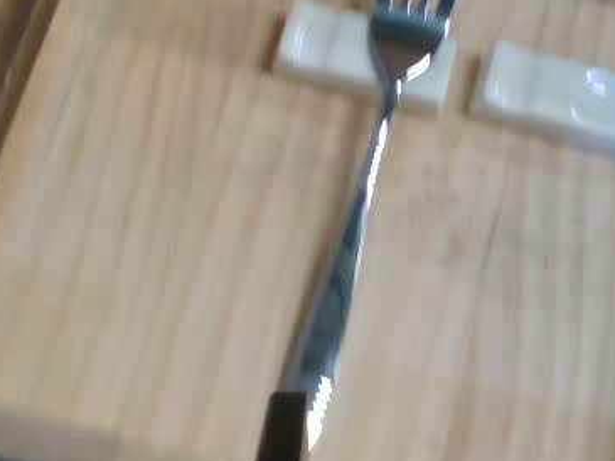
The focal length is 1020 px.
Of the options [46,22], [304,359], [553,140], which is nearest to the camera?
[46,22]

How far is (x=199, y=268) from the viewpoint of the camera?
411mm

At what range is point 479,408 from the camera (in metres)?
0.404

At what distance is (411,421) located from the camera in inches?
15.74

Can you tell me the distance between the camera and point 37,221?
0.413 meters

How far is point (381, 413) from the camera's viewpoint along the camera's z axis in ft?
1.312

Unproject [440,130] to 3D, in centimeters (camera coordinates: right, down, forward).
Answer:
(5.7, -4.3, 43.8)

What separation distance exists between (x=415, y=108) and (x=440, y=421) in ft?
0.435

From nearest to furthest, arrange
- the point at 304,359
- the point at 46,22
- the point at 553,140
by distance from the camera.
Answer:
1. the point at 46,22
2. the point at 304,359
3. the point at 553,140

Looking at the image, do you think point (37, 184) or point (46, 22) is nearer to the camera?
point (46, 22)

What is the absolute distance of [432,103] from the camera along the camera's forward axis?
0.430 m

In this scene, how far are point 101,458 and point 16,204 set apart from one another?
14.9cm

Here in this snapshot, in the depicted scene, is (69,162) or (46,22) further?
(69,162)

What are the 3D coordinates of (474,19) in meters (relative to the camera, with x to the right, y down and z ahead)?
(0.075, -0.095, 0.456)

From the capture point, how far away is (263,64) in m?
0.440

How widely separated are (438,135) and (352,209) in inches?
2.13

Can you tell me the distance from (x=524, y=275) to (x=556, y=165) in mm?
52

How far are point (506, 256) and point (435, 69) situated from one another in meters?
0.084

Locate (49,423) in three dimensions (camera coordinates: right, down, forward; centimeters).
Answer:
(-7.5, 5.7, 30.2)

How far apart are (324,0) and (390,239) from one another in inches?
4.47

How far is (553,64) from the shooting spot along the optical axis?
0.436 metres

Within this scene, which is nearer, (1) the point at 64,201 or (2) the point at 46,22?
(2) the point at 46,22

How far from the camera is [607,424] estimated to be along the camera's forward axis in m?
0.407
